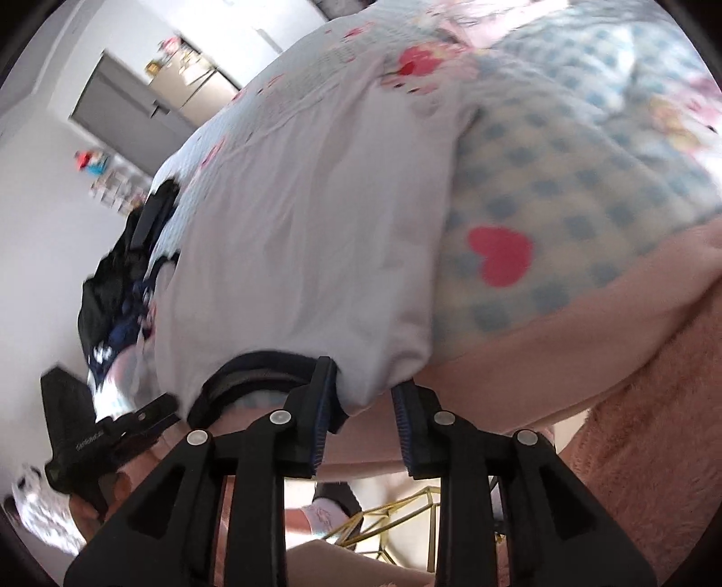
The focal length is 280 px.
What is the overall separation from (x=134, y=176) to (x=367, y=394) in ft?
10.526

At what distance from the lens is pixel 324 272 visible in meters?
0.156

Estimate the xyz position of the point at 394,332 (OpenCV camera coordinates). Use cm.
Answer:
(1.4, 1.5, 10.9)

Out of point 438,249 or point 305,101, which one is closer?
point 438,249

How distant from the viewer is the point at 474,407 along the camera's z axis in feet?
0.335

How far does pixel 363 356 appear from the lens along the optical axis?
11.1 cm

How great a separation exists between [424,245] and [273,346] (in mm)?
104

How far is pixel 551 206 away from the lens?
0.356ft

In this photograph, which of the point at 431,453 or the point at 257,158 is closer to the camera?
the point at 431,453

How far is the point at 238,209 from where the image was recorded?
296 millimetres

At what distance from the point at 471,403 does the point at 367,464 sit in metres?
0.071

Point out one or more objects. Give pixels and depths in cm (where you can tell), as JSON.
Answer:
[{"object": "pink fleece cover", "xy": [631, 406]}, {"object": "blue-and-cream checked blanket", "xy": [563, 180], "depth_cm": 10.7}]

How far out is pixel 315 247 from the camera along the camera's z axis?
0.167 metres

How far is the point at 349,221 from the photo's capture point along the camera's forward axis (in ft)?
0.519

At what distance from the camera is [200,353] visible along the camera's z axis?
0.695 feet

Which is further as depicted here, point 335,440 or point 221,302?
point 221,302

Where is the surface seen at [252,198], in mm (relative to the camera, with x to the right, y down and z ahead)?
(-122, -109, 287)

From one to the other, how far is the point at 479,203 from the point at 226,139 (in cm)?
76.0
